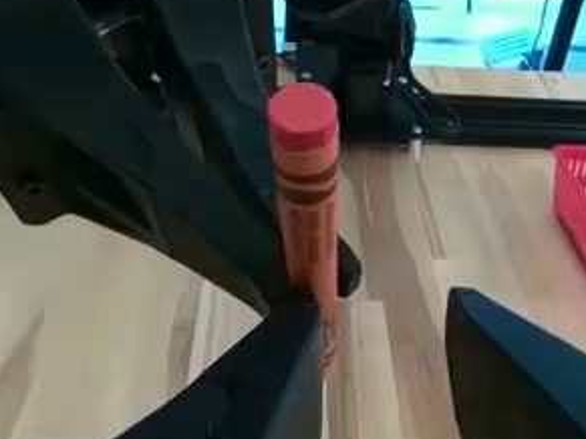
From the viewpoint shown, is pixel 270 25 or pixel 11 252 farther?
pixel 11 252

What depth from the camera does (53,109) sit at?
0.119 metres

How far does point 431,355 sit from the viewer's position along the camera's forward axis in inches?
17.32

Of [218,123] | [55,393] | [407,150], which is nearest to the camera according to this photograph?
[218,123]

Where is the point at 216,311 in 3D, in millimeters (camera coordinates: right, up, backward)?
(-53, -64, -464)

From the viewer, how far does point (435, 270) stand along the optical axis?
505mm

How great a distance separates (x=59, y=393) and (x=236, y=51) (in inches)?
13.19

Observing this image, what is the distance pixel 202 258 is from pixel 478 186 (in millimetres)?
514

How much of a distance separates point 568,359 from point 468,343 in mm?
16

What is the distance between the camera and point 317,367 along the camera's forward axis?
0.284 ft

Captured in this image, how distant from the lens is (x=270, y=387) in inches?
2.77

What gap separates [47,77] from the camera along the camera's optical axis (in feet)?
0.390

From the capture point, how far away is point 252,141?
12.4 centimetres

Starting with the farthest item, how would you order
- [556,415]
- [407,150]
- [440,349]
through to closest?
[407,150] → [440,349] → [556,415]

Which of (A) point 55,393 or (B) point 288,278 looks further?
(A) point 55,393

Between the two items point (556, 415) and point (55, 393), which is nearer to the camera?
point (556, 415)

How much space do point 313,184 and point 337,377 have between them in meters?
0.352

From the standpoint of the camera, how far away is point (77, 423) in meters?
0.391

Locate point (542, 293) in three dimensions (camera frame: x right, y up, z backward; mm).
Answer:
(192, -56, -491)

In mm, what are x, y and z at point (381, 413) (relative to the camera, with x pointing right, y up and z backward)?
(55, -119, -403)

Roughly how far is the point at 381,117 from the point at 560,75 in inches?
11.12

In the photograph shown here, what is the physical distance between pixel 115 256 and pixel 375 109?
0.289 meters

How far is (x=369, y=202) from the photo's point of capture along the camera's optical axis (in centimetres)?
57.3
